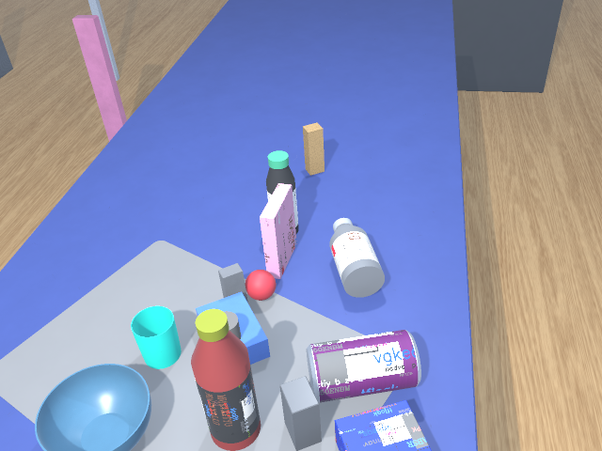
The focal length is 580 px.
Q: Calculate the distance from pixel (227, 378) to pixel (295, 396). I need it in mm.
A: 84 mm
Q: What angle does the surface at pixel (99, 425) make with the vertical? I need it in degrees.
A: 90 deg
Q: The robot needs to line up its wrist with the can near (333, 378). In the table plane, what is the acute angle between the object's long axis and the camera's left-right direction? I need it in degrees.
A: 8 deg
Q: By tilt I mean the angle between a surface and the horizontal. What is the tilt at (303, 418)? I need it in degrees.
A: 90 deg
